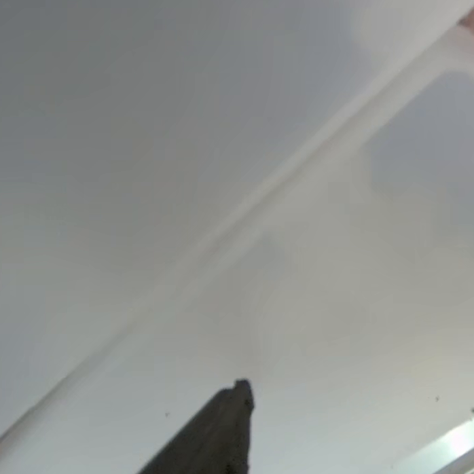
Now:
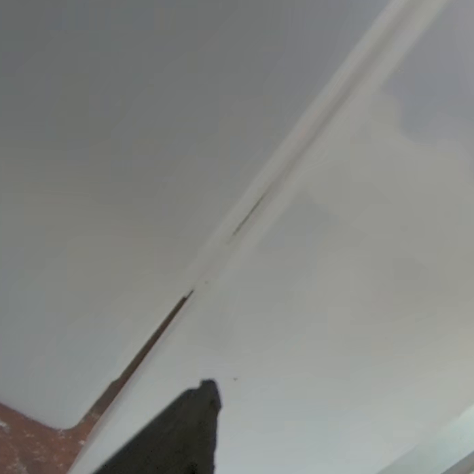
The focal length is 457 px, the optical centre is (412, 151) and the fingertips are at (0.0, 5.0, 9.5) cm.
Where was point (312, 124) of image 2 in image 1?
[284, 177]
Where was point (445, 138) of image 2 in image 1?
[413, 203]
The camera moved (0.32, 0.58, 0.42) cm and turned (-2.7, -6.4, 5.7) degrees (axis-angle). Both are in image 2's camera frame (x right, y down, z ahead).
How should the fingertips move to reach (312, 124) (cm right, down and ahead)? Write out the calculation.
Same point in image 1: (284, 177)
Lens distortion: small, but non-square pixels can throw off triangulation
Depth ~ 7.9 cm
Right of the camera = (x - centre x) * depth / focal length = (312 - 412) * 7.9 / 457 = -1.7 cm
Down from the camera = (y - centre y) * depth / focal length = (124 - 151) * 7.9 / 457 = -0.5 cm
From the fingertips = (right, down, depth) - fingertips = (-1.7, -0.5, 7.9) - (0.0, 5.0, 9.5) = (-1.7, -5.5, -1.6) cm
Is that point where the fingertips would close? no
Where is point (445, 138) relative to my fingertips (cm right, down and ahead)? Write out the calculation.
Same point in image 1: (413, 203)
Lens distortion: small, but non-square pixels can throw off triangulation
Depth ~ 7.9 cm
Right of the camera = (x - centre x) * depth / focal length = (445 - 412) * 7.9 / 457 = 0.6 cm
Down from the camera = (y - centre y) * depth / focal length = (138 - 151) * 7.9 / 457 = -0.2 cm
From the fingertips = (right, down, depth) - fingertips = (0.6, -0.2, 7.9) - (0.0, 5.0, 9.5) = (0.6, -5.2, -1.6) cm
Is that point where the fingertips would close? no
